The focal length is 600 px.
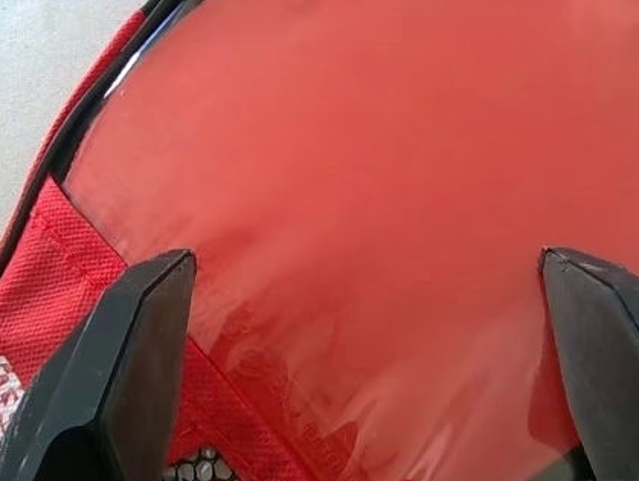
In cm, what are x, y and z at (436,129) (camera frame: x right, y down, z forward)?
(2.9, -2.7, 14.6)

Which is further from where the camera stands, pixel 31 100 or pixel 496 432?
pixel 31 100

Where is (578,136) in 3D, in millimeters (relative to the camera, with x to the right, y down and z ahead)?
(60, -24, 139)

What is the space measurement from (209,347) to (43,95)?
108 millimetres

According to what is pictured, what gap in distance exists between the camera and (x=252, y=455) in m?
0.120

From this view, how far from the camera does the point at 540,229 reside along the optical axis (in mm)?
134

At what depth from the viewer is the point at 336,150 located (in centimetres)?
14.8

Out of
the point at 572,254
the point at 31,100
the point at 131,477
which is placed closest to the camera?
the point at 131,477

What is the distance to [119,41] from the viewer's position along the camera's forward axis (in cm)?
16.6

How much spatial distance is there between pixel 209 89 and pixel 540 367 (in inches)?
4.16

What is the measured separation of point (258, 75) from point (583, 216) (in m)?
0.088

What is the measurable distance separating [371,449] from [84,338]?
0.206ft

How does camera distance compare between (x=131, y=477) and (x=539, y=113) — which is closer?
(x=131, y=477)

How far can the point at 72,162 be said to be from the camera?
157mm

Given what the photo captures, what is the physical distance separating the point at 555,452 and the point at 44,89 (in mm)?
176

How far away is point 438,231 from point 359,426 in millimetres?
46

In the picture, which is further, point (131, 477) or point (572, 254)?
point (572, 254)

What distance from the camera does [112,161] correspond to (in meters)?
0.155

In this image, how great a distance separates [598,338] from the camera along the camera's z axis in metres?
0.101

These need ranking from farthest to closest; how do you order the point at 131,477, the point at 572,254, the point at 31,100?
1. the point at 31,100
2. the point at 572,254
3. the point at 131,477

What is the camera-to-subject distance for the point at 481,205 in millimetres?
138

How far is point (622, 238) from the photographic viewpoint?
13.0 cm

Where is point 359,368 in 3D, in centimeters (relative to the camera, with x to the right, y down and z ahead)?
(0.9, 2.7, 12.9)
